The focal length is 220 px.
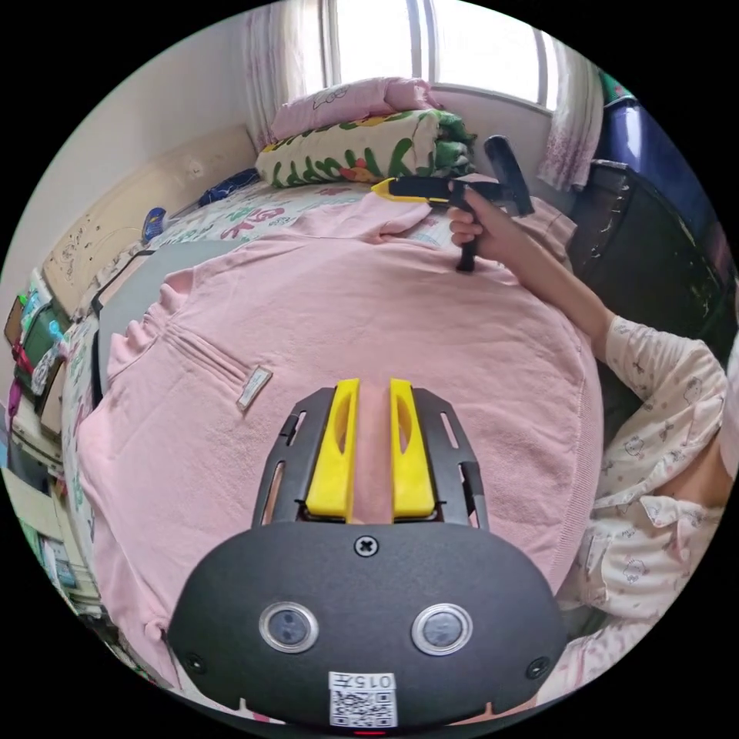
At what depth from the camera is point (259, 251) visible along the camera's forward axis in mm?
306

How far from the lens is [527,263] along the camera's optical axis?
0.695 ft

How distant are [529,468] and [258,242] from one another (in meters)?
0.506

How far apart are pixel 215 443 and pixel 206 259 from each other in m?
0.461

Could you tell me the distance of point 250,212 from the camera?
52.7 cm

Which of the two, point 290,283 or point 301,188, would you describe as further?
point 301,188

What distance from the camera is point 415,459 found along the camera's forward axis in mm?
76

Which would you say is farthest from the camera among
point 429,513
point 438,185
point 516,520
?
point 438,185

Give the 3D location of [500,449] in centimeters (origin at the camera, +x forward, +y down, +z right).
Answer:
(14.9, 5.9, 10.1)

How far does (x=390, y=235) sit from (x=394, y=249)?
0.240 feet

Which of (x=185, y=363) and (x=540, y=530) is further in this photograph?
(x=185, y=363)

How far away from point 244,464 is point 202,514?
0.065 m

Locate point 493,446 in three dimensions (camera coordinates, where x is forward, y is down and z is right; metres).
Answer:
(0.151, 0.056, 0.094)

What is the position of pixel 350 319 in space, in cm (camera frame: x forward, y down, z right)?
(21.6, -5.8, -2.5)

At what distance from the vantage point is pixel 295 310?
22.5 centimetres

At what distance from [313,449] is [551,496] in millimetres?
192

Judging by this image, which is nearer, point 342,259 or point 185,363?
point 185,363

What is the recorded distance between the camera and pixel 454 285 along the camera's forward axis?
23.7 centimetres

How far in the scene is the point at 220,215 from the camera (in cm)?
58.7

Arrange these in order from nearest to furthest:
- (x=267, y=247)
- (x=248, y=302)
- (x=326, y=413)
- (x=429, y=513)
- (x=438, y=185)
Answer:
(x=429, y=513)
(x=326, y=413)
(x=438, y=185)
(x=248, y=302)
(x=267, y=247)

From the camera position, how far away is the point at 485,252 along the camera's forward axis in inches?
9.08

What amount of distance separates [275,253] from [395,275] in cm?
20.4

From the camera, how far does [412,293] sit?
0.763 ft
